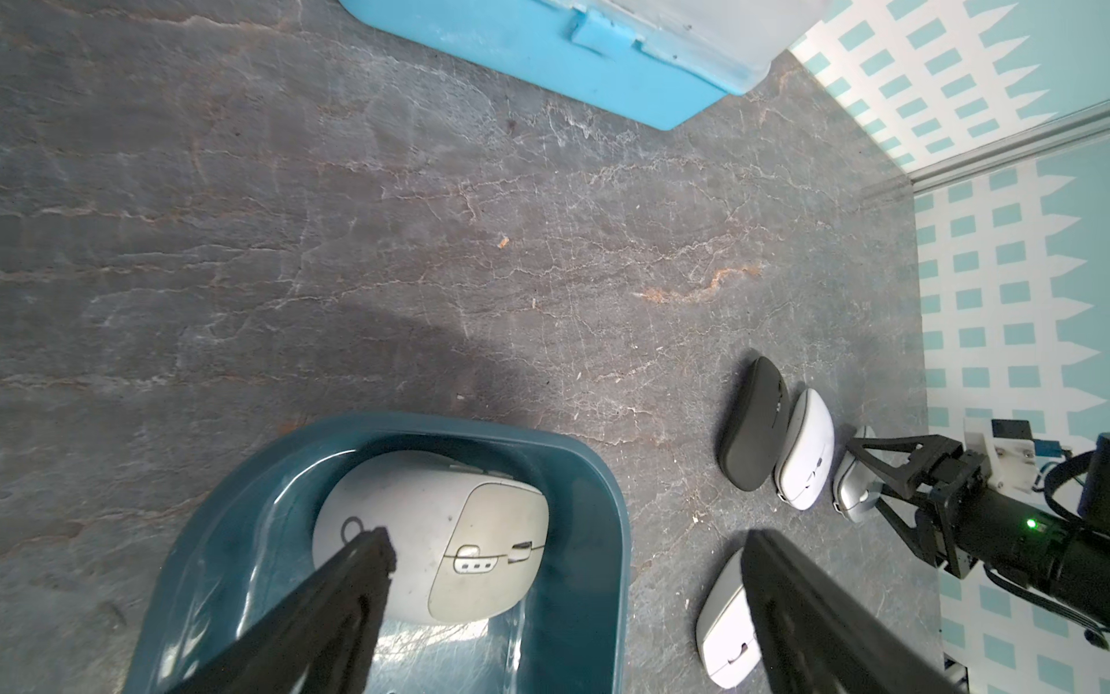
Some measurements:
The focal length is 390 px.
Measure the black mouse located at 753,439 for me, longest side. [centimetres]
10.4
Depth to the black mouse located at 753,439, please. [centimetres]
31.5
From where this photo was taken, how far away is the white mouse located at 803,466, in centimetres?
35.0
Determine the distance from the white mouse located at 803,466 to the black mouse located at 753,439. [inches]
3.1
